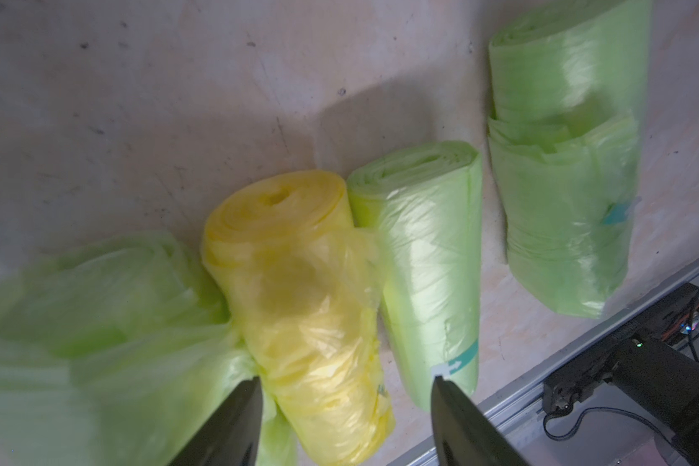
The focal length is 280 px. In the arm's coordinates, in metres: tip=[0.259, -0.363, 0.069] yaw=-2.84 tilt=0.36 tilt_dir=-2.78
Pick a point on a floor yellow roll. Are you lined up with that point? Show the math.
Floor yellow roll: at (306, 302)
Where the gripper would land: (334, 376)
Offset right in the image ≈ -0.007 m
Offset up in the image ≈ 0.028 m
Image right, in the arm's axes = (cos(yaw), sin(yaw)) = (cos(-2.84), sin(-2.84)) = (-0.955, -0.297)
Image up, in the arm's axes = (-sin(yaw), cos(yaw)) = (0.297, -0.955)
Move = offset right × image right + offset up × image up = -0.007 × (-0.955, -0.297) + 0.028 × (0.297, -0.955) = (0.015, -0.025) m
Goal = tip + move = (0.259, -0.363) + (0.015, -0.025) = (0.274, -0.388) m
Length of the move = √(0.015² + (-0.025)²) = 0.029 m
Lined up (within 0.02 m)? 0.029 ≥ 0.02, so no
